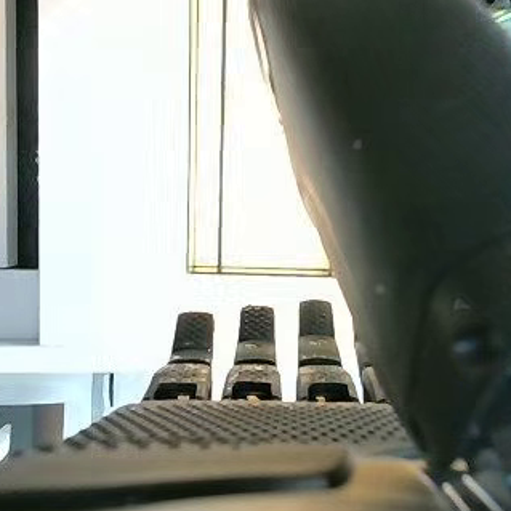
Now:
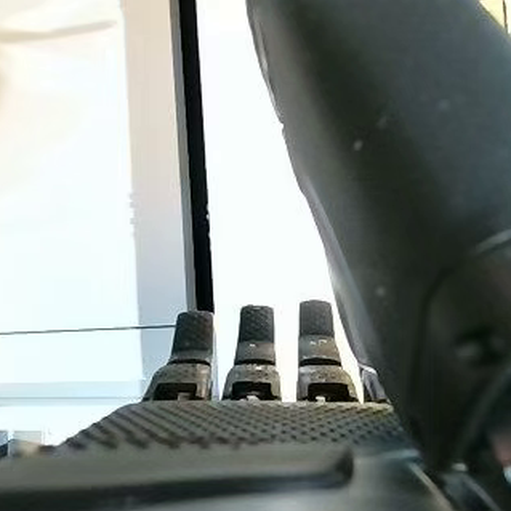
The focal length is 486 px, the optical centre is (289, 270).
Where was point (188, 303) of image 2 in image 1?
[9, 245]
